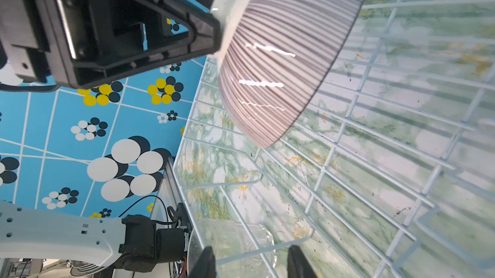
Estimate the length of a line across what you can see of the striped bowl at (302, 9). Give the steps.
True size ≈ 4.4 cm
Edges: (241, 16), (333, 61)
Apparent size = √((333 - 241)² + (61 - 16)²) = 102 px
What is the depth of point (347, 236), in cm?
22.0
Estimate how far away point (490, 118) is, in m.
0.15
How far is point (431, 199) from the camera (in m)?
0.17
